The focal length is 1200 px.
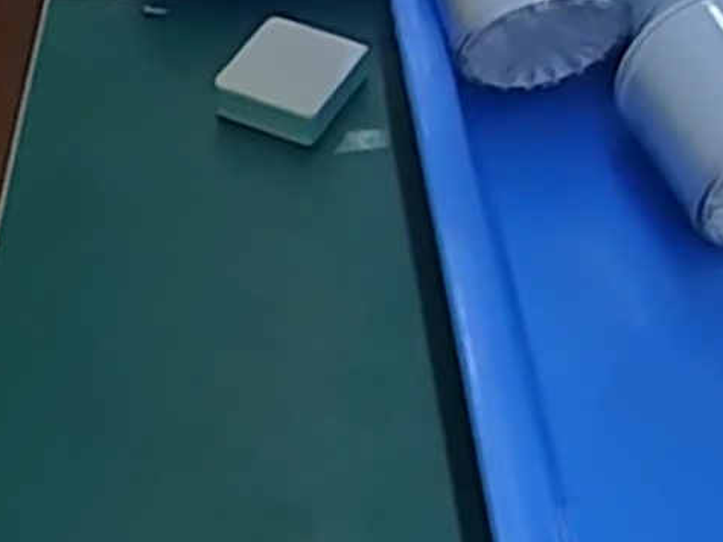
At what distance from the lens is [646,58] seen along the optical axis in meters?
0.348

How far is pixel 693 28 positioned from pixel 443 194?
86 mm

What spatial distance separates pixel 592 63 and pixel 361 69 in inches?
3.06

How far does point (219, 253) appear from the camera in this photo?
379 mm

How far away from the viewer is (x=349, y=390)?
12.97 inches

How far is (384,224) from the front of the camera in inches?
14.55

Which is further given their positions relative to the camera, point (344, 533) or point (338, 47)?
point (338, 47)

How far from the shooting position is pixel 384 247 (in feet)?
1.194

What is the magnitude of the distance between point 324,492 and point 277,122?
0.130 m

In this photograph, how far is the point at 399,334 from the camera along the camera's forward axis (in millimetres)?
340

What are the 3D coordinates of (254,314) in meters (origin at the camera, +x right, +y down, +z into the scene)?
(-0.032, 0.013, 0.357)

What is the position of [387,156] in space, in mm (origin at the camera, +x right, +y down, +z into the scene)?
(8, -37, 382)

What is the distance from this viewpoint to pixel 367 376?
33.2 centimetres

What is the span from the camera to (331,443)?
1.045 feet

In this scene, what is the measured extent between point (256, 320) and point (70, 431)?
62mm

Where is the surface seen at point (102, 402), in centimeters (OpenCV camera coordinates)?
(-7.2, 3.6, 33.8)

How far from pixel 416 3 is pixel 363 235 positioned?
79 mm

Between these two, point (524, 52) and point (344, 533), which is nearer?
point (344, 533)

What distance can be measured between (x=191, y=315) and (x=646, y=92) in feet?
0.498

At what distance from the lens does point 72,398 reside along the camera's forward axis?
338 millimetres
